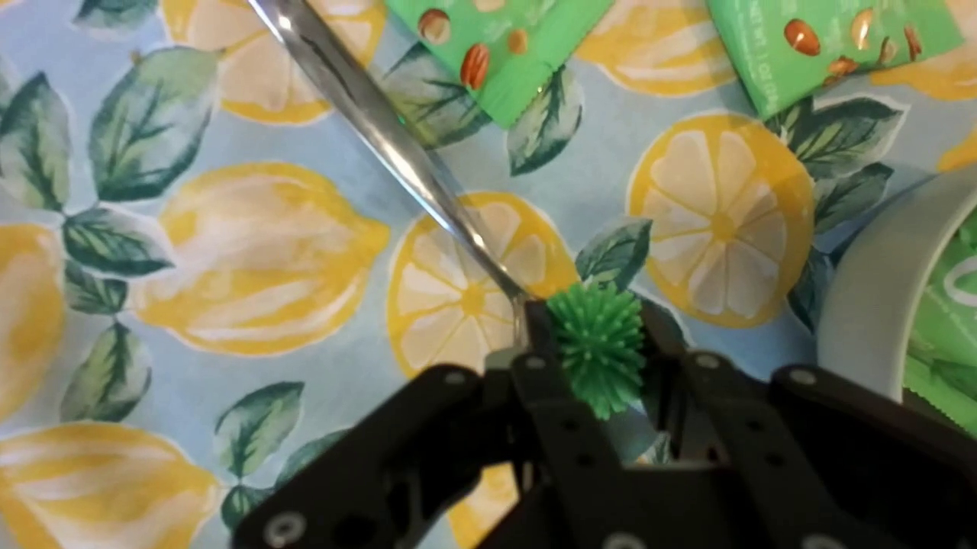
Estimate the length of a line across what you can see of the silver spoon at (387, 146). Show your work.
Real size ≈ 1.4 cm
Opposite edges: (375, 156), (407, 130)
Size in the image = sqrt((407 - 375)^2 + (156 - 130)^2) = 41 px
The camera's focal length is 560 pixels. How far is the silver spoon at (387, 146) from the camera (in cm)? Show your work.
Depth = focal length * real size / size in the image = 560 * 1.4 / 41 = 19.1 cm
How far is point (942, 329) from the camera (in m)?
0.190
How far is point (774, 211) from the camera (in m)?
0.212
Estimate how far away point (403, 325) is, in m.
0.203
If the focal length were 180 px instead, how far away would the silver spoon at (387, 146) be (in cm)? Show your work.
Depth = focal length * real size / size in the image = 180 * 1.4 / 41 = 6.1 cm
